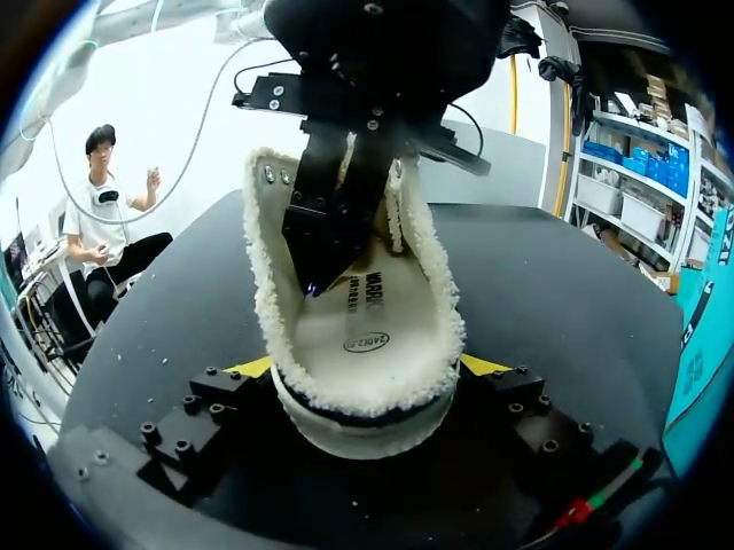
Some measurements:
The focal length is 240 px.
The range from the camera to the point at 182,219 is 130 cm.
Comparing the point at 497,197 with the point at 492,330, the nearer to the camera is the point at 492,330.
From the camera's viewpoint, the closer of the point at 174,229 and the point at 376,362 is the point at 376,362.
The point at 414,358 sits 7 cm from the camera.
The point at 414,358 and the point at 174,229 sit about 195 cm from each other.
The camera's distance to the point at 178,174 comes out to 111 cm.
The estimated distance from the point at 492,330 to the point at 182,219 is 188 cm.
